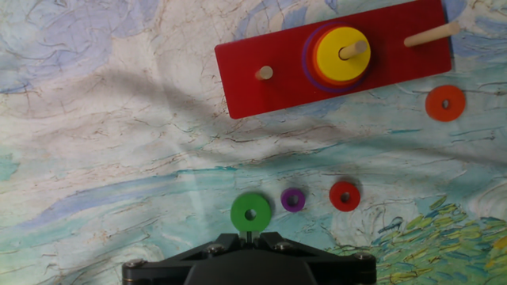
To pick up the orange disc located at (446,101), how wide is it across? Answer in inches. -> Close to 1.3 inches.
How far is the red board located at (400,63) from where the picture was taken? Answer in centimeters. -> The depth is 28.4 centimeters.
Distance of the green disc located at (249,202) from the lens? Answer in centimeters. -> Approximately 29.4 centimeters.
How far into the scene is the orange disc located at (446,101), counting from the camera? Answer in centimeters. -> The depth is 29.7 centimeters.
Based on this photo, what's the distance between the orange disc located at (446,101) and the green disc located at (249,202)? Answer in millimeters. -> About 183 millimeters apart.
